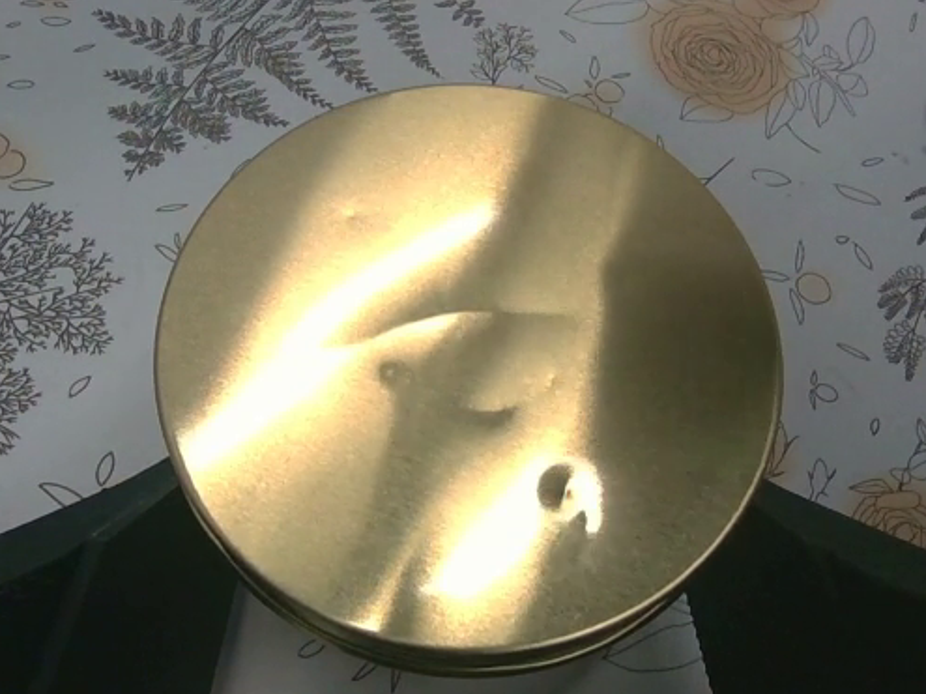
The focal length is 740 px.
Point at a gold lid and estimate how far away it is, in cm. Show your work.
Pixel: (470, 343)
Opposite edges: (234, 560), (702, 186)
Span in pixels = √((702 - 234)² + (560 - 186)²) = 599 px
Real span ≈ 8.0 cm
Depth = focal length · real span / span in pixels = 740 · 8.0 / 599 = 9.9 cm
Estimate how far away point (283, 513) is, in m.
0.085
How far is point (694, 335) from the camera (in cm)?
9.7
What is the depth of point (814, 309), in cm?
18.3
